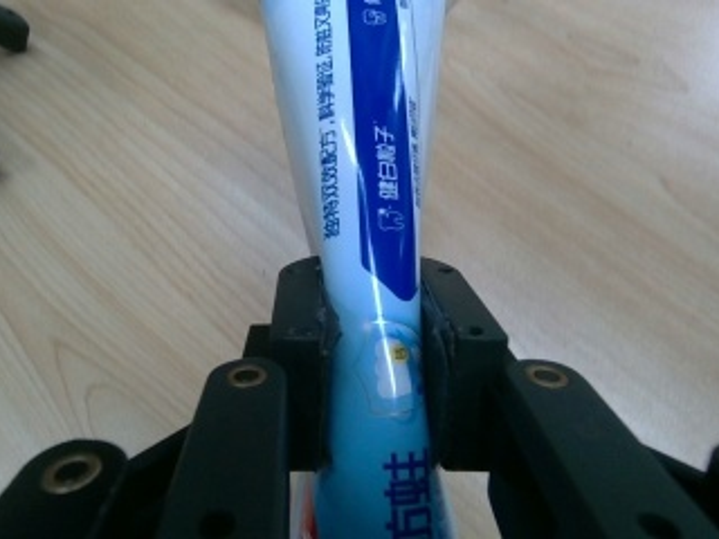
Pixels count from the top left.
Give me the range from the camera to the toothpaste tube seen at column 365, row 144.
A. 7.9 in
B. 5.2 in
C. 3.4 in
C
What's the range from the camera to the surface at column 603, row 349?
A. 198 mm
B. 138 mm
A
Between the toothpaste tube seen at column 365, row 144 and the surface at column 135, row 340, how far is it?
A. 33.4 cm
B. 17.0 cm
B
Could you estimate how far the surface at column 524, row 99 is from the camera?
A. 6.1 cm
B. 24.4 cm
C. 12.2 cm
B
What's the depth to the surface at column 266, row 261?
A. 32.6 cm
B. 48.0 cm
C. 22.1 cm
C
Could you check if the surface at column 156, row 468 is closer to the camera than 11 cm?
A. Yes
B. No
A
